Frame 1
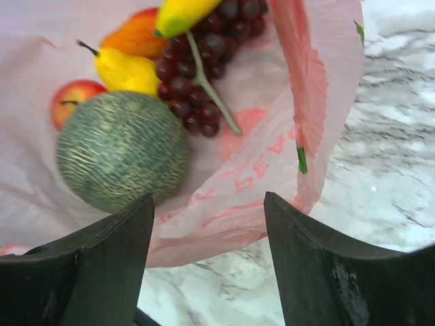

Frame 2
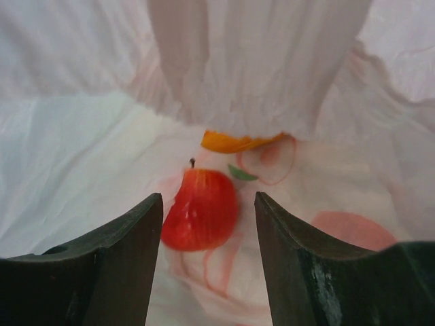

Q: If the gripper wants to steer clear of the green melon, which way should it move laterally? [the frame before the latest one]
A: right
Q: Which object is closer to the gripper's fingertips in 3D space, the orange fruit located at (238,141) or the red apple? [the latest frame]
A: the red apple
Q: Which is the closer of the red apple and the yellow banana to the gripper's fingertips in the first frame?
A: the yellow banana
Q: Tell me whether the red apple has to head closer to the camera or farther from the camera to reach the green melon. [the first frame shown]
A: closer
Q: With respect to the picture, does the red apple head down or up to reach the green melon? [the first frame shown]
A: down
